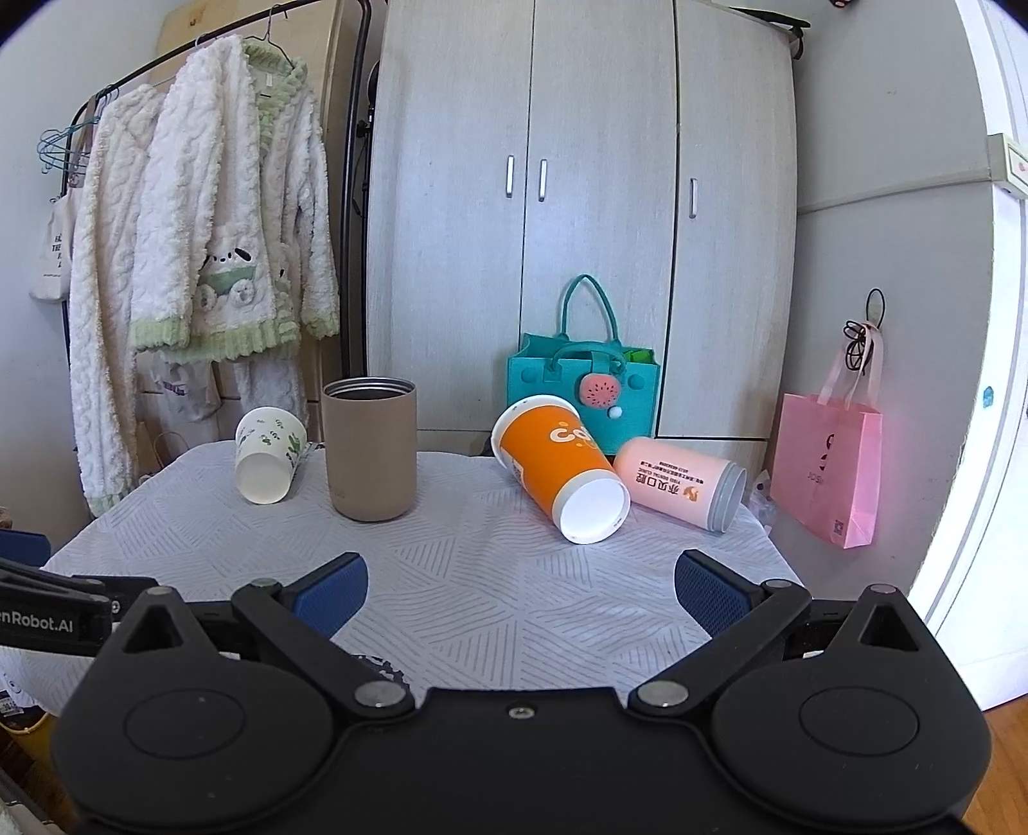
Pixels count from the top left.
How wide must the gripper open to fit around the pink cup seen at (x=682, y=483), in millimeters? 59 millimeters
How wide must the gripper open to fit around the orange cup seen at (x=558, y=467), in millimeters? 69 millimeters
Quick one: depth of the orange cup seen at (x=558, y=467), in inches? 14.4 inches
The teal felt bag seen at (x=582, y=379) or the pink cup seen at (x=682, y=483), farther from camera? The teal felt bag
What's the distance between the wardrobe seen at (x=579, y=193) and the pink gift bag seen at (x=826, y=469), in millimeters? 796 millimeters
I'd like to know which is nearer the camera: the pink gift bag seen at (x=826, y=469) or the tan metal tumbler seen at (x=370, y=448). The tan metal tumbler
